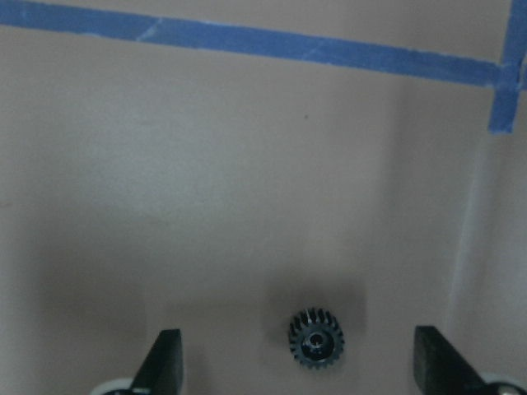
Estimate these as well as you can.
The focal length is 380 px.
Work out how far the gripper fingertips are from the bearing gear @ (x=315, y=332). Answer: 1.2 centimetres
